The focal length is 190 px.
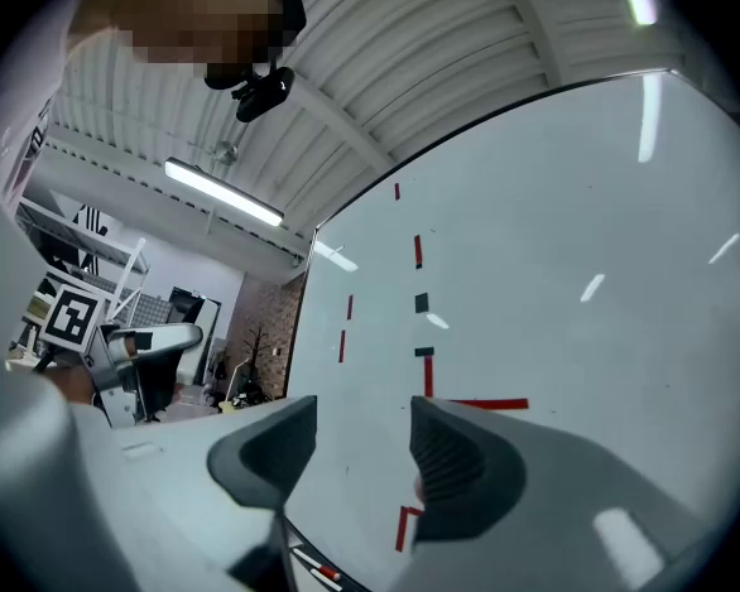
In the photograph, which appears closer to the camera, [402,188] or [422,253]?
[422,253]

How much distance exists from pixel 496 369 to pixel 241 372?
2.801 meters

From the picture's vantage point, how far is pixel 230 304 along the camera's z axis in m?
5.859

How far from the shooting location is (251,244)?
2.364 meters

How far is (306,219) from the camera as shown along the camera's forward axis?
7.137ft

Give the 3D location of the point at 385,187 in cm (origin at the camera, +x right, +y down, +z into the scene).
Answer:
(4.1, -27.4, 44.6)

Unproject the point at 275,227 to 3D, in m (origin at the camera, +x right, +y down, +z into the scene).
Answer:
(-1.216, -0.901, 2.256)

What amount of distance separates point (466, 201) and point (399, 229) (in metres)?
0.130

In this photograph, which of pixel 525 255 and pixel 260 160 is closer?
pixel 525 255

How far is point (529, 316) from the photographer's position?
0.166 metres

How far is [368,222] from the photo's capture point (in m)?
0.439

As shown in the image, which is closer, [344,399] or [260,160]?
[344,399]

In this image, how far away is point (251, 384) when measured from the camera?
196.5 cm

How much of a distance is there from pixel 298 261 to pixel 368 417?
8.977 feet

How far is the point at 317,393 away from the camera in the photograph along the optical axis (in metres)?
0.347

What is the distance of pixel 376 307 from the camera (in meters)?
0.323

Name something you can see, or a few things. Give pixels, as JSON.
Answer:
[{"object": "whiteboard", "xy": [563, 259]}]

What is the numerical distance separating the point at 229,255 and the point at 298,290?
3.687ft
